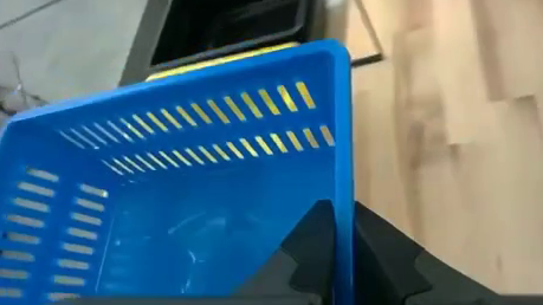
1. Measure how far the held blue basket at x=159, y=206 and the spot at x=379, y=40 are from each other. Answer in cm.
approx 41.0 cm
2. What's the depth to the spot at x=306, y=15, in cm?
Maybe 28.3 cm.
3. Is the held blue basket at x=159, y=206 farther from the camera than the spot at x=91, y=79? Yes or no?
no
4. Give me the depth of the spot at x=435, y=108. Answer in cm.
It's 42.1 cm away.
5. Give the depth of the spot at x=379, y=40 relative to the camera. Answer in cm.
Its depth is about 50.4 cm.
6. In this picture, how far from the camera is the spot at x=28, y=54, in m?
Roughly 3.241 m.
